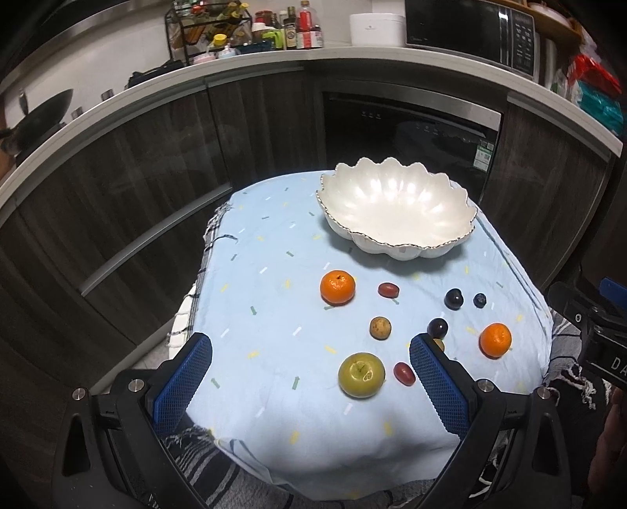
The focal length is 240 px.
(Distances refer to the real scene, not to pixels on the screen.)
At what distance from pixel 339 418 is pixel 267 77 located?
83.1cm

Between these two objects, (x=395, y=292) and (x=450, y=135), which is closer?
(x=395, y=292)

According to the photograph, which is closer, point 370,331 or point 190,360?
point 190,360

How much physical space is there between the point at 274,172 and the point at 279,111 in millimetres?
222

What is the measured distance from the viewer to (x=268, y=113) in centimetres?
64.6

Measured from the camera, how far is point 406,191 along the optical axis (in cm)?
46.3

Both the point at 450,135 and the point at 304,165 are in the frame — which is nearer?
the point at 450,135

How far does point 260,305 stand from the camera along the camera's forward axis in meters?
0.322

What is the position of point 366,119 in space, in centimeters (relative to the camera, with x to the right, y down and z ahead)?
(18.0, -47.0, 65.3)

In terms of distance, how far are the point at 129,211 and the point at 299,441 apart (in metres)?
0.639

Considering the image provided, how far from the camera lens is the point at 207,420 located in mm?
214

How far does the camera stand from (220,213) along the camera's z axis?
48.0 centimetres

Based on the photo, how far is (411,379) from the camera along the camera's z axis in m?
0.226

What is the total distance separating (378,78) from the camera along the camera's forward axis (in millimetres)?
520

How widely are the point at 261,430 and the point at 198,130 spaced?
2.220 ft

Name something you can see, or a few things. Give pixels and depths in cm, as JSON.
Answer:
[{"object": "white scalloped bowl", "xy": [396, 211], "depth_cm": 43.8}, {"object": "brown longan", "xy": [380, 328], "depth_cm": 26.5}, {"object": "light blue cloth", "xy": [274, 313], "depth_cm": 31.2}, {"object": "green apple", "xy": [361, 374], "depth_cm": 21.1}]

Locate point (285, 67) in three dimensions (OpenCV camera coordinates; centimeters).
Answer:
(-7.9, -63.9, 57.6)

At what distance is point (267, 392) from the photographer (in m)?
0.239
